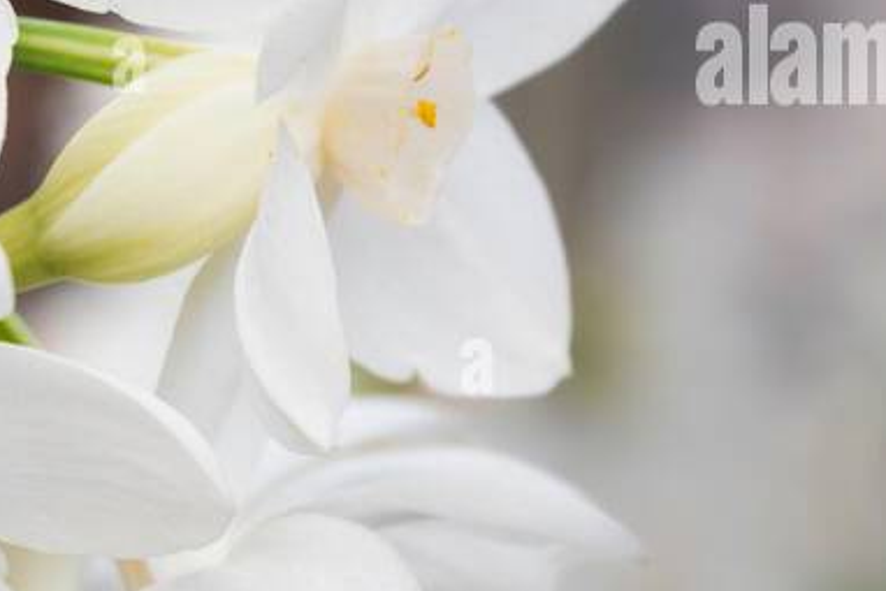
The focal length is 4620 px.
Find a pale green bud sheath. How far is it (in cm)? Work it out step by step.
Location: (149, 179)
Opposite edges: (15, 276), (256, 96)
Size in the image = √((256 − 15)² + (276 − 96)²) = 301 px
Real size ≈ 1.3 cm
Depth = focal length × real size / size in the image = 4620 × 1.3 / 301 = 20.0 cm
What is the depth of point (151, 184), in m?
0.196
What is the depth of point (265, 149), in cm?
19.6
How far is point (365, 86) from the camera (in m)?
0.201
